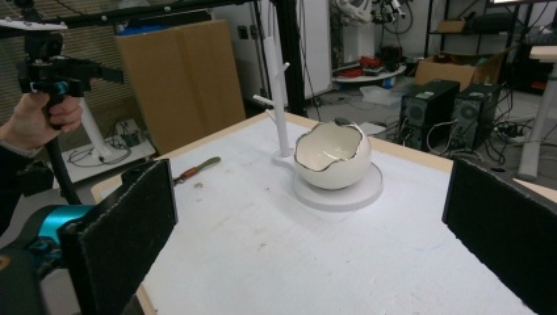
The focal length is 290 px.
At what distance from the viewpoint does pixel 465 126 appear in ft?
5.322

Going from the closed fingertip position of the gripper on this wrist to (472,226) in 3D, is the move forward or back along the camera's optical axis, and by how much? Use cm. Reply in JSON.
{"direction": "back", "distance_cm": 3.4}

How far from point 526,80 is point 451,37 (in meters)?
0.891

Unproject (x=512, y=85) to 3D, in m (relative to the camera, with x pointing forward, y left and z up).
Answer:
(2.363, -1.966, 0.603)

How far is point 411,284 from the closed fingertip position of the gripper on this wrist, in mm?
312

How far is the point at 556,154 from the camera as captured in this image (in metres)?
1.527

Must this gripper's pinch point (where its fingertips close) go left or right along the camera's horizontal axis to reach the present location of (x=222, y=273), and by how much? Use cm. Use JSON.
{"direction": "left", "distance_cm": 8.6}

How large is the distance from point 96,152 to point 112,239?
10.003 ft

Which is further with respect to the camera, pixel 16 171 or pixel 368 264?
pixel 16 171

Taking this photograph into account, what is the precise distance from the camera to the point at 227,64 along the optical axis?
2.442 metres

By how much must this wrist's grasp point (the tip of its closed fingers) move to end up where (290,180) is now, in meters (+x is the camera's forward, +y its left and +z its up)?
(0.459, -0.018, -0.037)

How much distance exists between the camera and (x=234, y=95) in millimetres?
2575

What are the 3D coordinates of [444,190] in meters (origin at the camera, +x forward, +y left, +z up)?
(0.479, -0.282, -0.056)

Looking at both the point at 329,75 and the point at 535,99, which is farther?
the point at 329,75

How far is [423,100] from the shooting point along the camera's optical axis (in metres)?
1.599

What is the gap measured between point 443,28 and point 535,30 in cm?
163.1

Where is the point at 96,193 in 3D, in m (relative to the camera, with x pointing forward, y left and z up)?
(0.651, 0.416, -0.082)

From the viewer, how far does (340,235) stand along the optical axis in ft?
1.397

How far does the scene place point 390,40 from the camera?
3.306 meters

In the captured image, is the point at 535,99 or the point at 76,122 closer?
the point at 76,122

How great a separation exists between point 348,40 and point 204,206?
3.206 m

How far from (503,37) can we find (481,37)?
208 millimetres

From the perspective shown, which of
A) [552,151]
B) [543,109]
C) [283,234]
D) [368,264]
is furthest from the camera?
[552,151]

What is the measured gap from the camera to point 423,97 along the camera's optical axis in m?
1.615

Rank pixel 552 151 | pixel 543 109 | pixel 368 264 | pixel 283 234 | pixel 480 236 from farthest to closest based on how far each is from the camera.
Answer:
pixel 552 151 → pixel 543 109 → pixel 283 234 → pixel 368 264 → pixel 480 236

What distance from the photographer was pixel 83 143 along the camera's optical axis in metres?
2.858

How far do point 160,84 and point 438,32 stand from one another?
8.578 feet
